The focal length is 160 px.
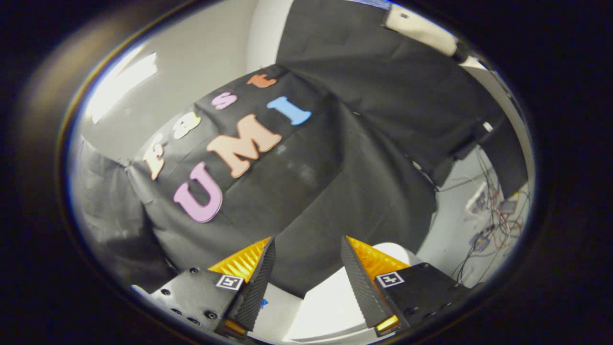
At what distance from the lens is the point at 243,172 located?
71.3 cm

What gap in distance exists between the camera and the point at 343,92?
853mm

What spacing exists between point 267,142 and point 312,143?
244mm

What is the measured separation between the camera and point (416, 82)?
0.458 m

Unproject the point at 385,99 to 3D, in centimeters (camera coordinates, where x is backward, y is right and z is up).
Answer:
(-68.1, 41.8, 49.8)

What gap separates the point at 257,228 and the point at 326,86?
1.083m

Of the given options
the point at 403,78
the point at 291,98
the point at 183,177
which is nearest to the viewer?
the point at 403,78

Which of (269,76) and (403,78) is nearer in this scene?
(403,78)

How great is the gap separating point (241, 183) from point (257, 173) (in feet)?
0.329

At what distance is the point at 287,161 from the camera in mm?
776

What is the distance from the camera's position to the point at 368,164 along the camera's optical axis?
0.793 m

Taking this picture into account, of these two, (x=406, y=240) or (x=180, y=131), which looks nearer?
(x=406, y=240)

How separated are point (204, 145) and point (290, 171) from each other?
53.0 cm

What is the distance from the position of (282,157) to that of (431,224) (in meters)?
0.905

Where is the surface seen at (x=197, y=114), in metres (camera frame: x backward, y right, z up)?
(-0.804, -0.786, 0.520)

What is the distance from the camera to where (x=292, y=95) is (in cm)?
94.3

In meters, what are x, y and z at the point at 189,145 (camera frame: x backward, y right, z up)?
(-0.711, -0.705, 0.223)

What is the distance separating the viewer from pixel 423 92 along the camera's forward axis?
473 millimetres

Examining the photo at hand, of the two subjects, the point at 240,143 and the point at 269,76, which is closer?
the point at 240,143

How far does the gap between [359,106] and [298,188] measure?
0.689m

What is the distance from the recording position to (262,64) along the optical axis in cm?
113.6

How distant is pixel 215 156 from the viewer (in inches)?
28.60

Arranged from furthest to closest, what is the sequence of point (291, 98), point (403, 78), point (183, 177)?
point (291, 98) > point (183, 177) > point (403, 78)
